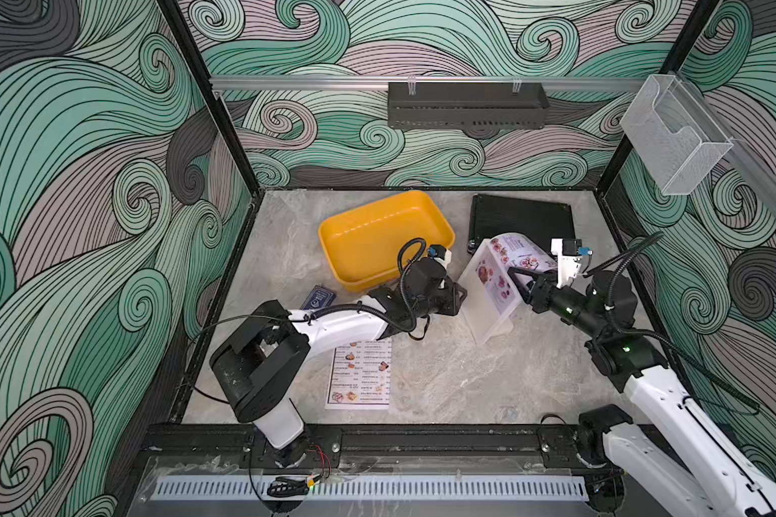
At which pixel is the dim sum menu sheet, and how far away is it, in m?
(361, 372), 0.852 m
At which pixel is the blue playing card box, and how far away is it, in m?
(319, 297), 0.955 m
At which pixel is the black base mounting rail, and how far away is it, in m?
(169, 441), 0.776 m
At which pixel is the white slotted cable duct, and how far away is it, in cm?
(386, 487), 71.1 cm
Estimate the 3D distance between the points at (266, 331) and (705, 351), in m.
0.96
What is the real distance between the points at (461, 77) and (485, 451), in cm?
88.5
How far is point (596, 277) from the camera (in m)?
0.59
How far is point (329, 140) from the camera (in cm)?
114.4
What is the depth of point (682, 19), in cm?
85.8
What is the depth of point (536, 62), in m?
0.95
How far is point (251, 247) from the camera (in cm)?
108.4
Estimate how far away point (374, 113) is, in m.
1.07
